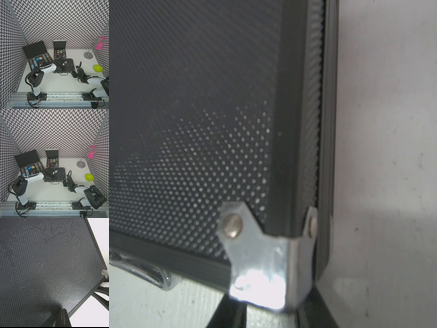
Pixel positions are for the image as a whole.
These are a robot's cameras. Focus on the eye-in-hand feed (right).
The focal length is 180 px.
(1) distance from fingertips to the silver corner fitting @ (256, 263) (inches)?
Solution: 2.0 in
